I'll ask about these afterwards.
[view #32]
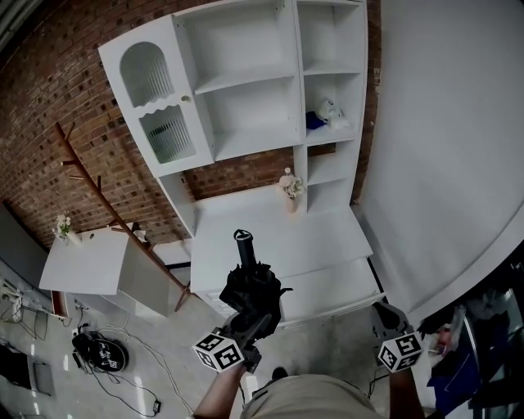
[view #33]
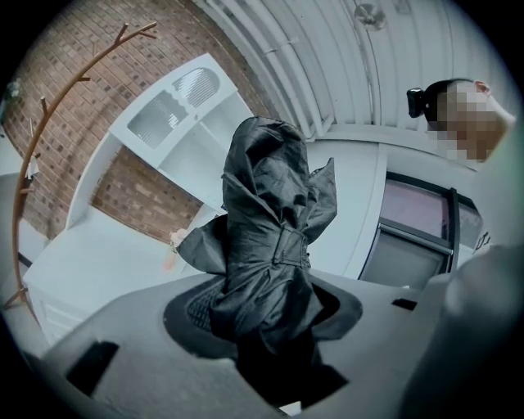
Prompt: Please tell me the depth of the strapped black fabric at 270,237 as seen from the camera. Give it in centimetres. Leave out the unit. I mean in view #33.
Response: 10.1

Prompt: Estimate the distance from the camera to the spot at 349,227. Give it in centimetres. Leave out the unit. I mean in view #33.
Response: 83.0

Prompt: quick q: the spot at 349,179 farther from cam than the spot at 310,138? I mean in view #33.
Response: No.

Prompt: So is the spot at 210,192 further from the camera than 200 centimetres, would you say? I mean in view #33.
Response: No.

